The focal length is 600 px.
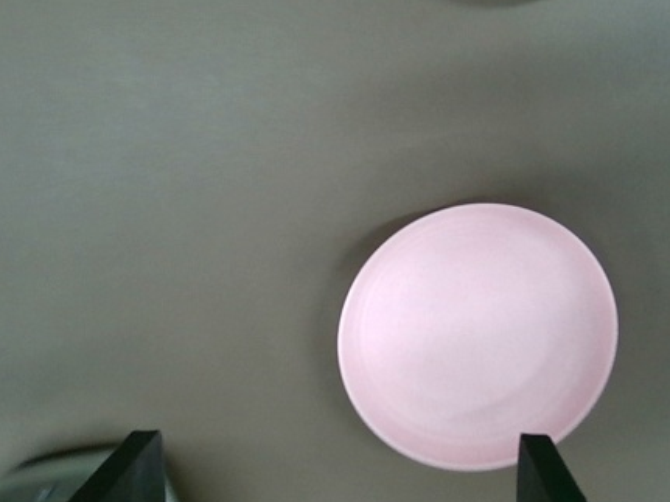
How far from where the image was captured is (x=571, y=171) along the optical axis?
0.411 metres

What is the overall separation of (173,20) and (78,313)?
215 millimetres

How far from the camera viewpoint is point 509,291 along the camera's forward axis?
429 millimetres

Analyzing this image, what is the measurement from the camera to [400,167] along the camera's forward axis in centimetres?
41.4

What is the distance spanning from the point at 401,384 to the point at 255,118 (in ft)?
0.714

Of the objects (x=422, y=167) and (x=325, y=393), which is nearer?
(x=422, y=167)

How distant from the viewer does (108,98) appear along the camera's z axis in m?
0.407

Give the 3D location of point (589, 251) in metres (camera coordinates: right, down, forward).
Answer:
(0.175, 0.000, 0.402)

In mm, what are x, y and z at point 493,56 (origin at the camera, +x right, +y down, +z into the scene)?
(106, -130, 393)

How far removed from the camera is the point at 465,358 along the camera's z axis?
44.3cm

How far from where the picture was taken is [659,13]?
0.383 m

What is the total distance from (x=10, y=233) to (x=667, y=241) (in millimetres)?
467

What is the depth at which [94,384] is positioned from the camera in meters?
0.458

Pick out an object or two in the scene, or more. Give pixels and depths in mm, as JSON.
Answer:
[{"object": "pink plate", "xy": [479, 334], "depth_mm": 438}]

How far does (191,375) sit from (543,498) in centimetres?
36.6

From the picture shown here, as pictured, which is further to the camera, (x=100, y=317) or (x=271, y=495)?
(x=271, y=495)

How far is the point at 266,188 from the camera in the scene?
1.377ft

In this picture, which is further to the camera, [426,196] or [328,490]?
[328,490]
